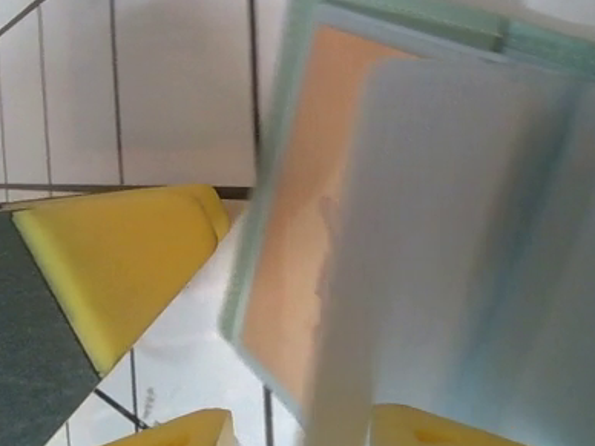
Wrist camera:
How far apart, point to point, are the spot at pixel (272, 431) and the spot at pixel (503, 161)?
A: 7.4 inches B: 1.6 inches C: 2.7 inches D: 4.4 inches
D: 4.4 inches
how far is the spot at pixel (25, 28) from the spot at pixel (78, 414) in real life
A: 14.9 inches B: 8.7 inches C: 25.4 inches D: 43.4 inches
B: 8.7 inches
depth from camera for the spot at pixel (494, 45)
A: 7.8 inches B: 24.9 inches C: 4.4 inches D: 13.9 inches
C: 4.4 inches
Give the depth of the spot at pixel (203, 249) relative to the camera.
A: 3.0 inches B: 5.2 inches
B: 5.2 inches
